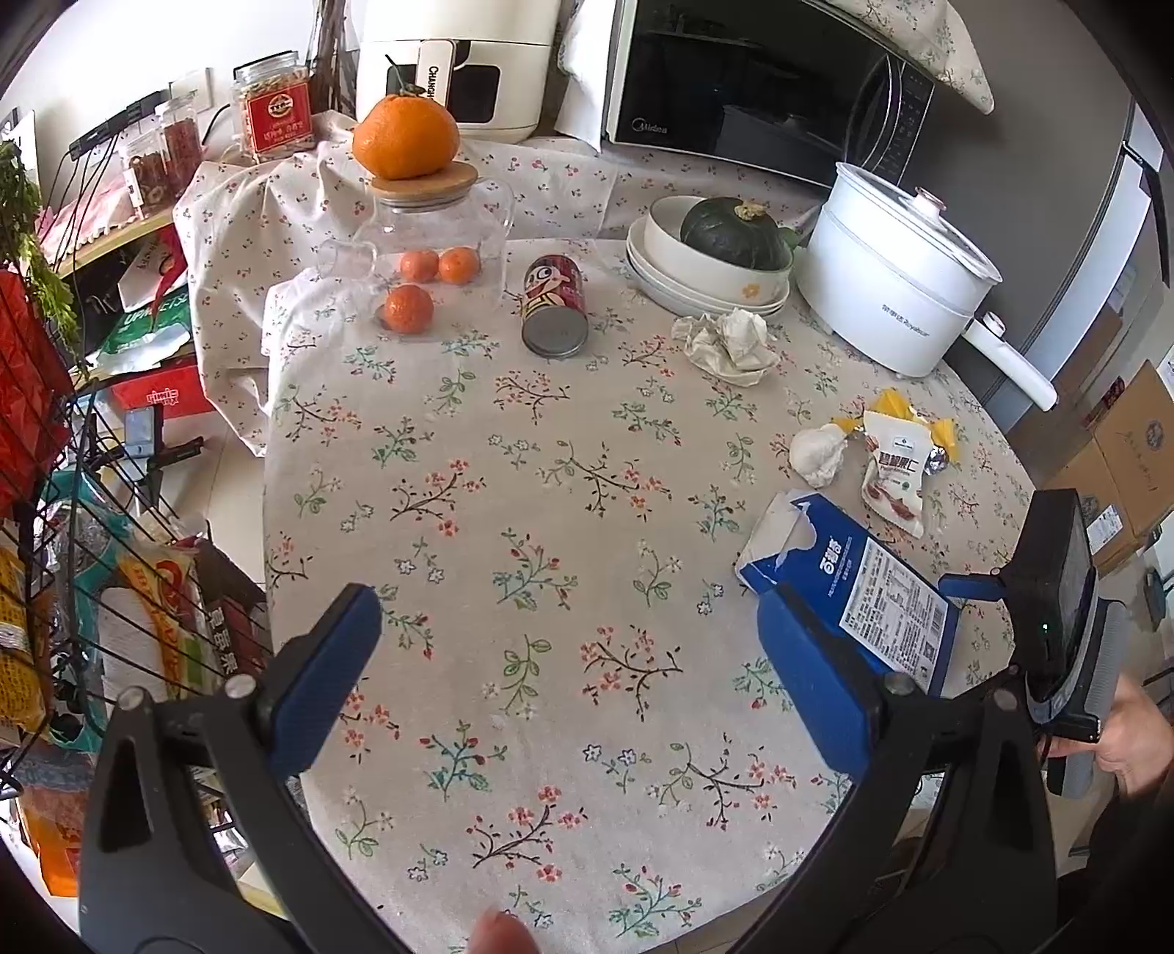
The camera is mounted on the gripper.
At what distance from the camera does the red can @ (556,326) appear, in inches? Approximately 12.9 inches.
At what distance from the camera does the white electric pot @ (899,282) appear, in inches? Approximately 13.0 inches.
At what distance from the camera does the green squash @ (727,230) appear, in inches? Approximately 13.3 inches.
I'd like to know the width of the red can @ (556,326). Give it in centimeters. Just about 4.7 centimeters.
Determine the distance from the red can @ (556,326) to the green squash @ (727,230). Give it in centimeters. Around 17.8 centimeters.
